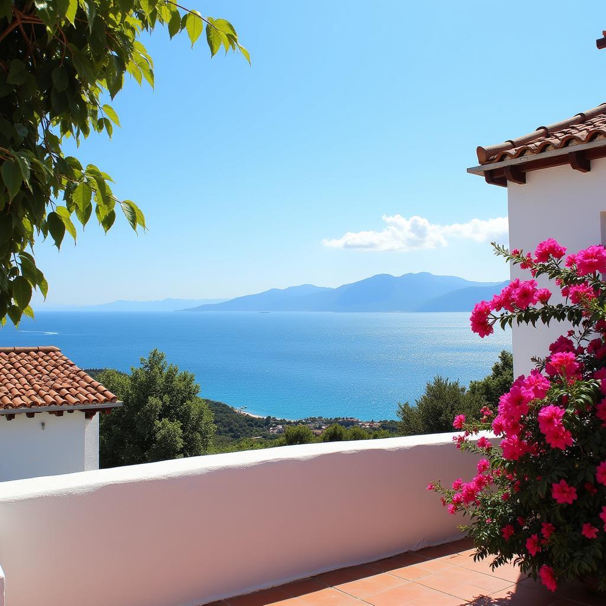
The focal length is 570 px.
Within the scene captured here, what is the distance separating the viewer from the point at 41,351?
1423cm

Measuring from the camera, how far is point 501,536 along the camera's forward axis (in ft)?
9.09

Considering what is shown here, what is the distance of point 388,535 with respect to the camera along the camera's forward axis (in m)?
3.66

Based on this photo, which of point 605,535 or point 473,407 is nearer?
point 605,535

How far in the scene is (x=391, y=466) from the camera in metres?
3.70

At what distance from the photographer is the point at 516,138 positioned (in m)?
4.68

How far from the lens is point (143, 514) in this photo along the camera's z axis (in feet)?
9.23

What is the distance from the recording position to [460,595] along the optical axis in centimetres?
300

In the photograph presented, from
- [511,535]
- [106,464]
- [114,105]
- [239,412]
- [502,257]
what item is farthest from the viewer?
[239,412]

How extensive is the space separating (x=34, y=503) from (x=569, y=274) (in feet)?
9.33

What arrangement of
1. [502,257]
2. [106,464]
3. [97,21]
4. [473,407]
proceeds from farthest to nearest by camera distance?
[106,464], [473,407], [502,257], [97,21]

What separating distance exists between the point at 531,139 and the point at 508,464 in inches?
116

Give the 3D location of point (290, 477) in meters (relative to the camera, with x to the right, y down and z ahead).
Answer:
(-0.07, 1.01, 3.29)

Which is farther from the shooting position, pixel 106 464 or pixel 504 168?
pixel 106 464

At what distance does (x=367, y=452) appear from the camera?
361cm

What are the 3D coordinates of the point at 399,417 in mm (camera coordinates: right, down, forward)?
(3205, 3817, 18891)

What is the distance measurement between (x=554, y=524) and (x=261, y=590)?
1.60 meters

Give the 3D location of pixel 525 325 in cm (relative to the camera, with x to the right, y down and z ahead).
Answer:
(174, 18, 443)

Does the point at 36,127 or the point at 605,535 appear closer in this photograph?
the point at 36,127

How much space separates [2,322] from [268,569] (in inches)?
81.5

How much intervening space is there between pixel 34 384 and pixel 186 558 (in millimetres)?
10757

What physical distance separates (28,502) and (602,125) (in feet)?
14.0

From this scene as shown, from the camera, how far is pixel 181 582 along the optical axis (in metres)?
2.94
